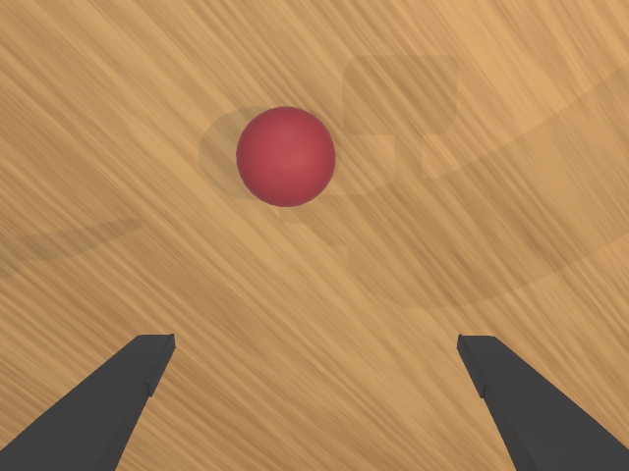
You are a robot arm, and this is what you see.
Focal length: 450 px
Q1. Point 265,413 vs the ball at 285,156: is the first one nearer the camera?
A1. no

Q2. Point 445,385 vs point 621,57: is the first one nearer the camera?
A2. no

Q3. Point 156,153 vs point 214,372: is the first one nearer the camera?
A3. yes

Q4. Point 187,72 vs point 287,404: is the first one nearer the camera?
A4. yes

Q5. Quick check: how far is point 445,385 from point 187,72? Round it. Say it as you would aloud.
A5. twenty-nine centimetres

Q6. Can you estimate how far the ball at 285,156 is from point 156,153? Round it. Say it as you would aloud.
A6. ten centimetres

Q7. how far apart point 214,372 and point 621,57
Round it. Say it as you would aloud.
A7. thirty-four centimetres

